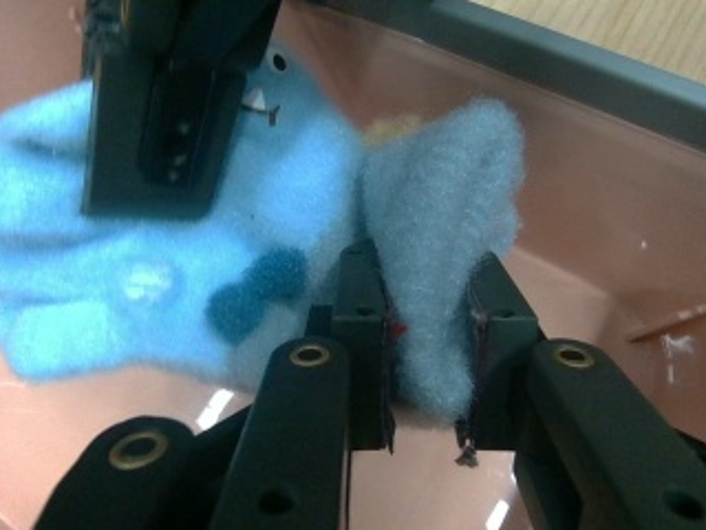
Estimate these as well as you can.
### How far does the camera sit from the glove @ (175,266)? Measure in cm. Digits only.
10.4

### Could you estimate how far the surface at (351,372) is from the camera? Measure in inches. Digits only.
3.0

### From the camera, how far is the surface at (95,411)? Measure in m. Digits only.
0.177

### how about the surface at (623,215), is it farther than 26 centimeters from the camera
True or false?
false

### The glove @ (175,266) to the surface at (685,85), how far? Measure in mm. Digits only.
107

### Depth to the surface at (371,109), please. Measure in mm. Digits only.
150

